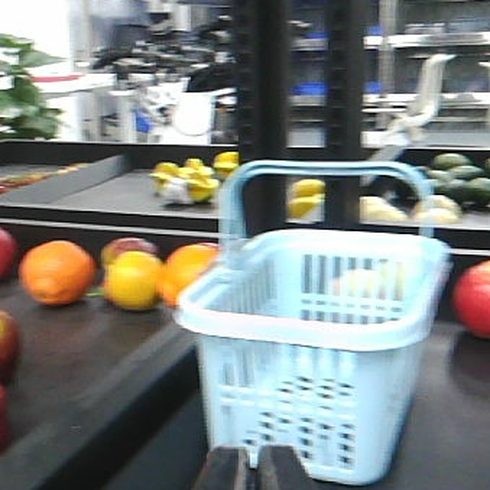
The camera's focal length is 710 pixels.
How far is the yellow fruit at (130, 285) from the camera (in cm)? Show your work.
Real size ≈ 7.9 cm
Endpoints: (128, 309), (135, 252)
Size in the image = √((135 − 128)² + (309 − 252)²) = 57 px
Depth = focal length × real size ÷ size in the image = 710 × 7.9 ÷ 57 = 98.4 cm
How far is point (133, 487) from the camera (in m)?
0.592
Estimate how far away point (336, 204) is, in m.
1.027
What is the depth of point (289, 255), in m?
0.775
